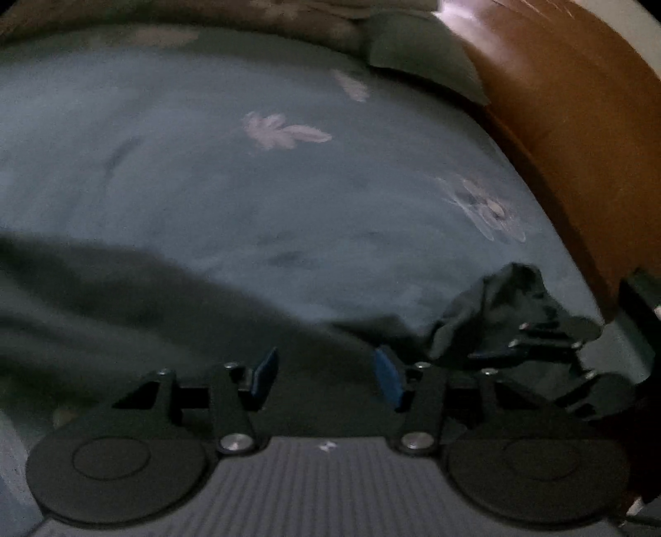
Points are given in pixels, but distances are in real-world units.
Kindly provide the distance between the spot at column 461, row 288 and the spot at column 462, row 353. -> 95 millimetres.
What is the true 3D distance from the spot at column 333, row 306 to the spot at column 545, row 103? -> 888 millimetres.
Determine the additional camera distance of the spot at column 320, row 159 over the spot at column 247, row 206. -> 81 millimetres.
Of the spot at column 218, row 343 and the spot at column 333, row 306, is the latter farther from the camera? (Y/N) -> Y.
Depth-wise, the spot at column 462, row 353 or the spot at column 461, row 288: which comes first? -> The spot at column 462, row 353.
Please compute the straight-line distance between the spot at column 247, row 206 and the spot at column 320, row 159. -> 131 millimetres.
